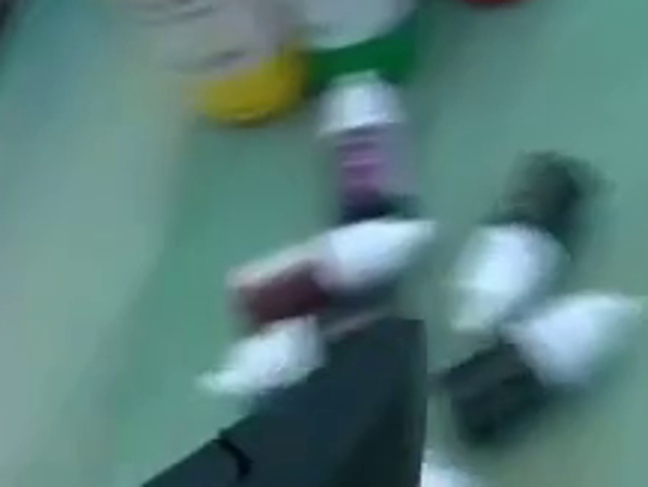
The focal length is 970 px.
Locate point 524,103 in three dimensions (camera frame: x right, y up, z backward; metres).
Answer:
(0.056, 0.039, -0.264)

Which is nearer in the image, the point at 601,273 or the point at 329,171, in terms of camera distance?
the point at 601,273

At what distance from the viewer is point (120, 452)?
0.809 ft

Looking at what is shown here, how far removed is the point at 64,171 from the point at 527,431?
16.1cm

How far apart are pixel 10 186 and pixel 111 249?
0.151 feet

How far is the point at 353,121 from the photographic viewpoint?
0.842 ft

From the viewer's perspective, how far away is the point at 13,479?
25.1 centimetres

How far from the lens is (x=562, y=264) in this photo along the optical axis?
229mm

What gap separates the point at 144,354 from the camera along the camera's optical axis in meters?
0.260

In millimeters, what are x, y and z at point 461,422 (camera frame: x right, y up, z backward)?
(31, -39, -212)

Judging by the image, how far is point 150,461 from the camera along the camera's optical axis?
9.56 inches

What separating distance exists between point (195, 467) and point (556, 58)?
0.220 m

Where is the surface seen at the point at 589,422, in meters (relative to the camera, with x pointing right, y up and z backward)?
(0.059, -0.040, -0.211)

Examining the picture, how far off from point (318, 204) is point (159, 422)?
6.9 centimetres

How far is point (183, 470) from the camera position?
74 mm

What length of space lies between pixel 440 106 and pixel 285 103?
0.045 m

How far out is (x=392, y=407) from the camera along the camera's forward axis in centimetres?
8.6

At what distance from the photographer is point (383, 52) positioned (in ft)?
0.891
